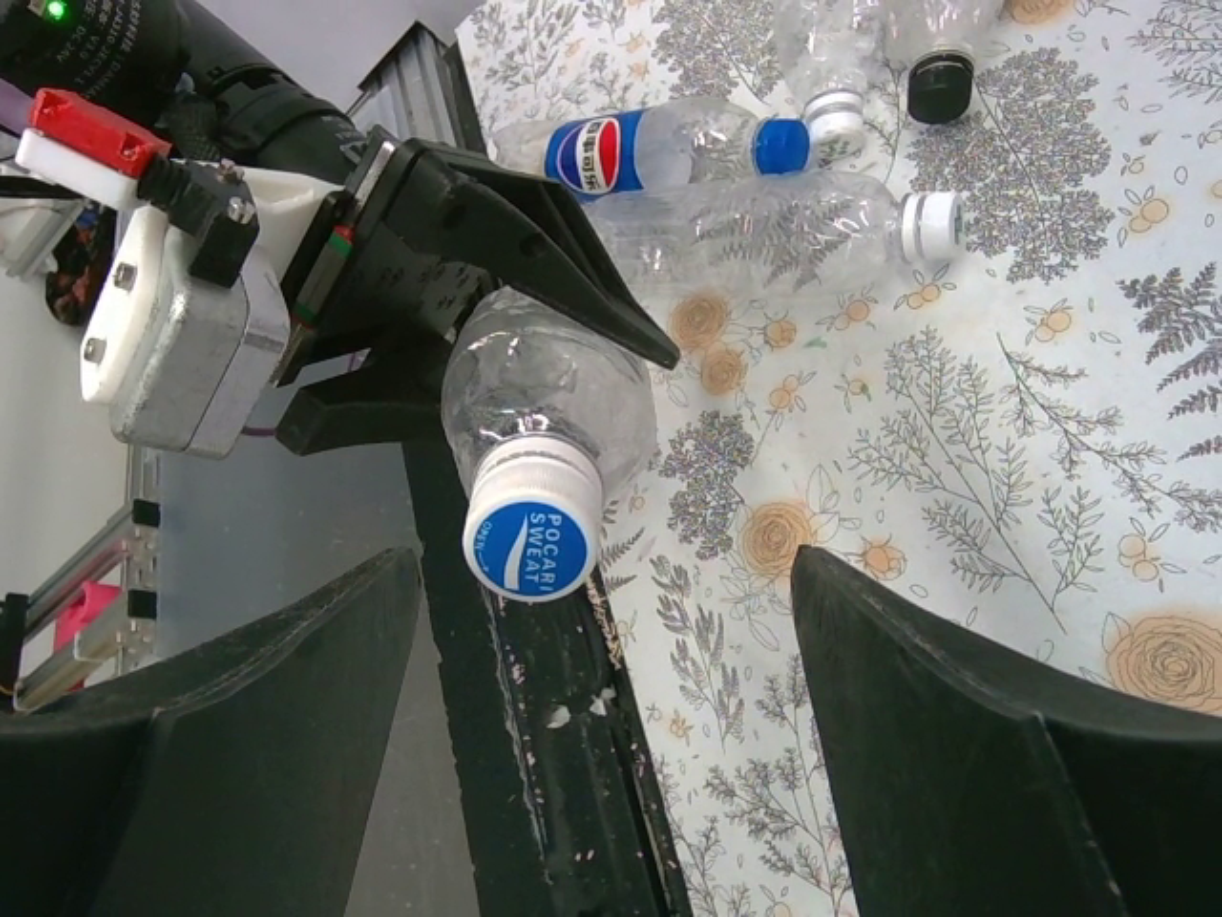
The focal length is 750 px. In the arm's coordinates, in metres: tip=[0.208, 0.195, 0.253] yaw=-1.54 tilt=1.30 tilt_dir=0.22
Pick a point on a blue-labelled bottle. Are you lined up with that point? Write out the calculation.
Blue-labelled bottle: pixel (548, 419)
Going straight down, the gripper lands at: (911, 669)
Offset right in the picture ≈ -0.027 m
Offset up in the picture ≈ 0.044 m
Picture right, in the arm's axes = (cos(yaw), sin(yaw)) = (cos(-1.54), sin(-1.54)) = (0.031, -1.000)
Picture up, in the arm's axes = (-sin(yaw), cos(yaw)) = (1.000, 0.031)
Move = offset right × picture right + offset up × picture up = -0.027 × (0.031, -1.000) + 0.044 × (1.000, 0.031) = (0.043, 0.028) m
New position = tip + move = (0.208, 0.195) + (0.043, 0.028) = (0.251, 0.223) m
Length of the move = √(0.043² + 0.028²) = 0.051 m
Lined up (within 0.02 m)? 0.051 ≥ 0.02, so no
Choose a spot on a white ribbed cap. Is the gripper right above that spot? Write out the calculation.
White ribbed cap: pixel (537, 495)
Going straight down, the gripper lands at: (911, 669)
Offset right in the picture ≈ -0.013 m
Offset up in the picture ≈ 0.015 m
Picture right, in the arm's axes = (cos(yaw), sin(yaw)) = (cos(-1.54), sin(-1.54)) = (0.031, -1.000)
Picture up, in the arm's axes = (-sin(yaw), cos(yaw)) = (1.000, 0.031)
Move = offset right × picture right + offset up × picture up = -0.013 × (0.031, -1.000) + 0.015 × (1.000, 0.031) = (0.015, 0.013) m
New position = tip + move = (0.208, 0.195) + (0.015, 0.013) = (0.223, 0.208) m
Length of the move = √(0.015² + 0.013²) = 0.01985 m
Lined up (within 0.02 m)? 0.01985 < 0.02, so yes
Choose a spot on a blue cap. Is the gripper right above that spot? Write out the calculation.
Blue cap: pixel (783, 142)
Going straight down, the gripper lands at: (911, 669)
Offset right in the picture ≈ -0.016 m
Offset up in the picture ≈ 0.273 m
Picture right, in the arm's axes = (cos(yaw), sin(yaw)) = (cos(-1.54), sin(-1.54)) = (0.031, -1.000)
Picture up, in the arm's axes = (-sin(yaw), cos(yaw)) = (1.000, 0.031)
Move = offset right × picture right + offset up × picture up = -0.016 × (0.031, -1.000) + 0.273 × (1.000, 0.031) = (0.273, 0.024) m
New position = tip + move = (0.208, 0.195) + (0.273, 0.024) = (0.481, 0.219) m
Length of the move = √(0.273² + 0.024²) = 0.274 m
Lined up (within 0.02 m)? 0.274 ≥ 0.02, so no
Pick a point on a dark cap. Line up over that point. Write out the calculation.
Dark cap: pixel (940, 81)
Going straight down, the gripper lands at: (911, 669)
Offset right in the picture ≈ 0.063 m
Offset up in the picture ≈ 0.272 m
Picture right, in the arm's axes = (cos(yaw), sin(yaw)) = (cos(-1.54), sin(-1.54)) = (0.031, -1.000)
Picture up, in the arm's axes = (-sin(yaw), cos(yaw)) = (1.000, 0.031)
Move = offset right × picture right + offset up × picture up = 0.063 × (0.031, -1.000) + 0.272 × (1.000, 0.031) = (0.274, -0.055) m
New position = tip + move = (0.208, 0.195) + (0.274, -0.055) = (0.482, 0.140) m
Length of the move = √(0.274² + (-0.055)²) = 0.279 m
Lined up to begin with (within 0.02 m)? 0.279 ≥ 0.02, so no
